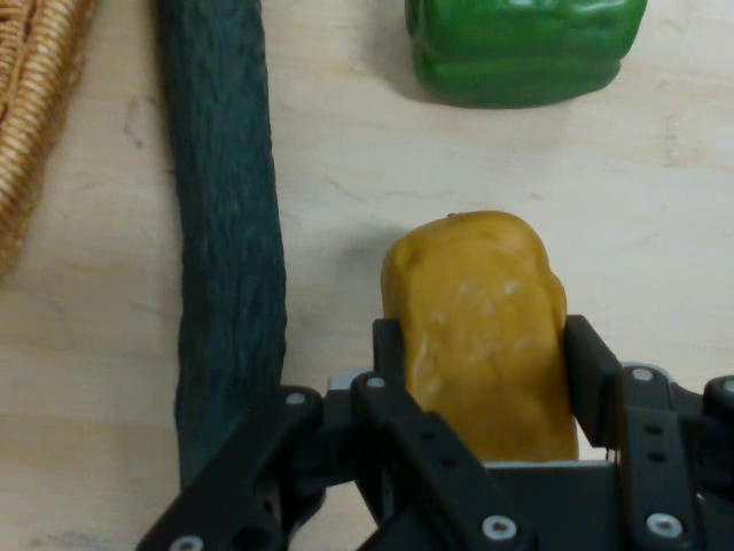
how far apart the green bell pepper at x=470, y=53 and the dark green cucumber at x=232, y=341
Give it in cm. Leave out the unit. 13.4
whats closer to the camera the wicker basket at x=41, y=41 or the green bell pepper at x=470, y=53 wicker basket
